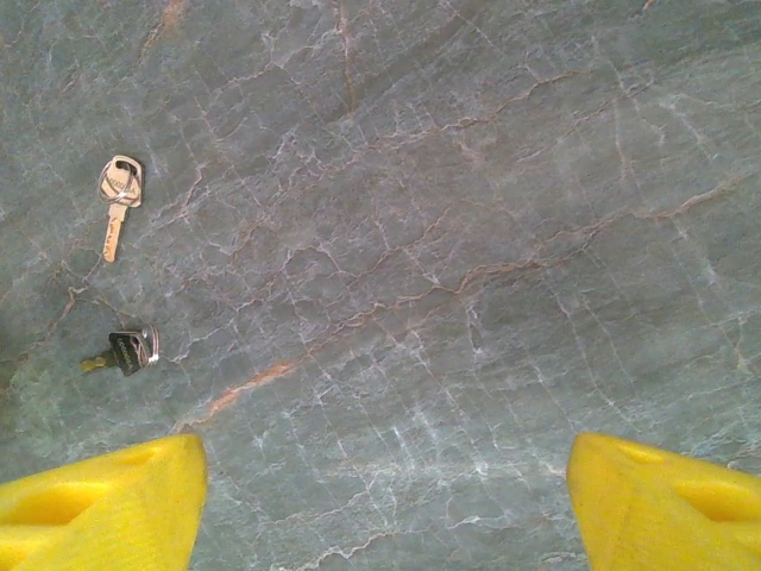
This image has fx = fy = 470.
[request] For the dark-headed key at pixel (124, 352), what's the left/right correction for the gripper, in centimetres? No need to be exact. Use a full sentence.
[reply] The left-right offset of the dark-headed key at pixel (124, 352) with respect to the end effector is 13cm to the left.
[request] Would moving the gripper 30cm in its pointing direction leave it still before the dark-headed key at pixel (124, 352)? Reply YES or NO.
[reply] NO
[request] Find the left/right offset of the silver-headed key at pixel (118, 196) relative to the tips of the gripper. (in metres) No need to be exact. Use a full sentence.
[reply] In the left-right direction, the silver-headed key at pixel (118, 196) is displaced from the claw by 0.13m to the left.
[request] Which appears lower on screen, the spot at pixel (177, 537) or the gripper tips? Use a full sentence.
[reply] The spot at pixel (177, 537) is lower in the photo.
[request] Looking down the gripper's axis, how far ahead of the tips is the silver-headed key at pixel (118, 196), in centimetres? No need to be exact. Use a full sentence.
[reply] Along where the gripper points, the separation between its tips and the silver-headed key at pixel (118, 196) is 15cm.
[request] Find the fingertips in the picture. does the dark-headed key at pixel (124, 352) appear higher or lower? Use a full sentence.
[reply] The dark-headed key at pixel (124, 352) is higher in the picture.
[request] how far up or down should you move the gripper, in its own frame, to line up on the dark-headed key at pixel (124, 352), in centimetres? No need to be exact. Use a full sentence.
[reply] The TCP, moving up or down in the gripper's own frame to center on the dark-headed key at pixel (124, 352), needs to go 6cm down.
